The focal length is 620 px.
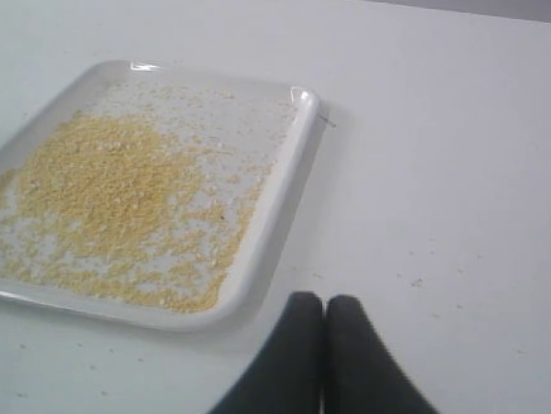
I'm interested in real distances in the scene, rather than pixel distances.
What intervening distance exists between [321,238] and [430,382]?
0.372 feet

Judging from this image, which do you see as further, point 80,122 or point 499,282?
point 80,122

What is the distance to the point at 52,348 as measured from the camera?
32.6 cm

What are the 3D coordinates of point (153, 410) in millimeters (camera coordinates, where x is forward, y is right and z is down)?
(299, -55, 93)

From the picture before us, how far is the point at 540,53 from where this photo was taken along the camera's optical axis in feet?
1.883

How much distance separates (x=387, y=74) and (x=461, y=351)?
0.297 metres

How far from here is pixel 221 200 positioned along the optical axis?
1.348 ft

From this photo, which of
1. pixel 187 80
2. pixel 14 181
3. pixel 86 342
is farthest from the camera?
pixel 187 80

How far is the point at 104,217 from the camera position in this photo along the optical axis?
399 millimetres

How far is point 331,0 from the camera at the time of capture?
2.209 ft

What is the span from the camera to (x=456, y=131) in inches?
18.56

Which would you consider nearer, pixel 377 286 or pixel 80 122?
pixel 377 286

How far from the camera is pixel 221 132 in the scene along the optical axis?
1.543ft

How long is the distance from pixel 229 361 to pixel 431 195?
0.179 metres

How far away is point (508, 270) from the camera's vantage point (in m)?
0.359

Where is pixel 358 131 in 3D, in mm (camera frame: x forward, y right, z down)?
(473, 64, -58)

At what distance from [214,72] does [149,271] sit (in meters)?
0.230

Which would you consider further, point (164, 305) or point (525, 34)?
point (525, 34)

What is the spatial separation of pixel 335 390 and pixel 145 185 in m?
0.337

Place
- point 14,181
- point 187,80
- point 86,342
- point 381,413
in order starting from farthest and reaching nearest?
1. point 187,80
2. point 14,181
3. point 86,342
4. point 381,413

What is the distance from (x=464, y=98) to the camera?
51.0 centimetres

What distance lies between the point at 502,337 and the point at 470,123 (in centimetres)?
20.9

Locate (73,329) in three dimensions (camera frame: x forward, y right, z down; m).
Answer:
(0.335, -0.103, 0.062)
